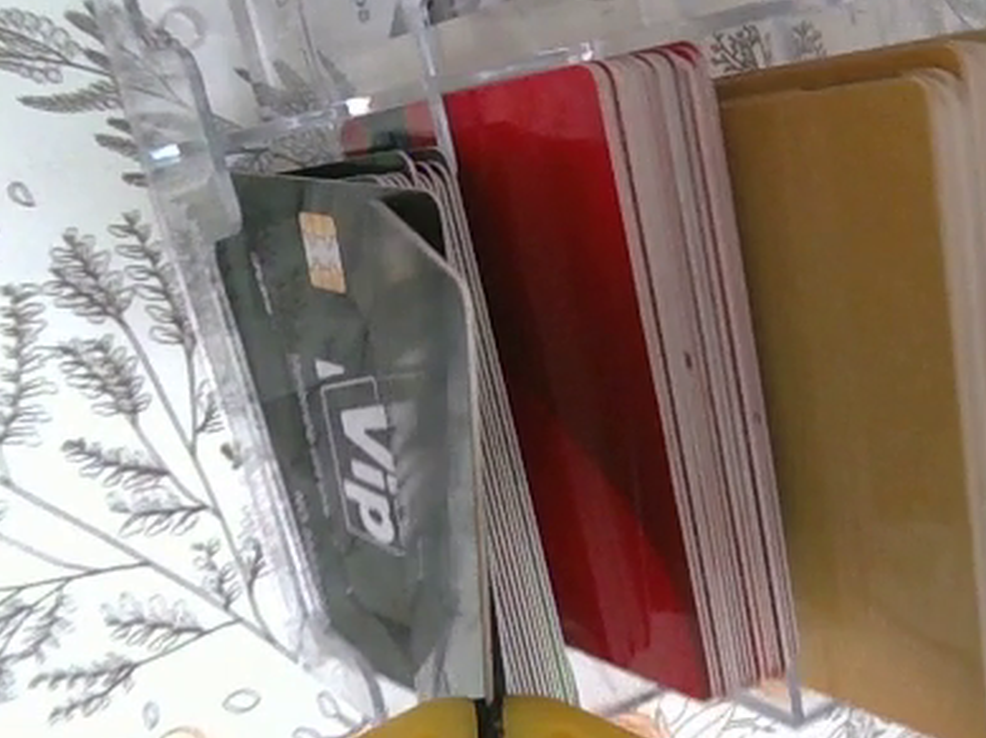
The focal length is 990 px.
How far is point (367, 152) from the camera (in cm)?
14.2
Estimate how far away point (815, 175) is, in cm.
11.4
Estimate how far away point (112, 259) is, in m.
0.163
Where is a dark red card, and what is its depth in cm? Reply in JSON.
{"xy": [532, 135], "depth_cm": 12.0}
